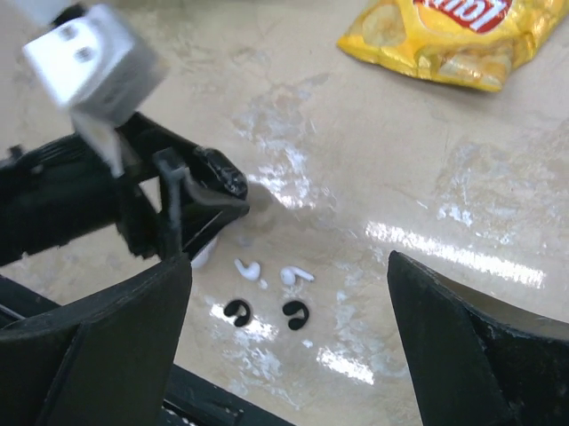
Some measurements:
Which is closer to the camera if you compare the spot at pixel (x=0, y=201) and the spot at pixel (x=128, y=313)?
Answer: The spot at pixel (x=128, y=313).
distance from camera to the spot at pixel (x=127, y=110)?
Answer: 17.7 centimeters.
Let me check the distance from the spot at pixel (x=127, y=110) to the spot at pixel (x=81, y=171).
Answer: 5.0 centimeters.
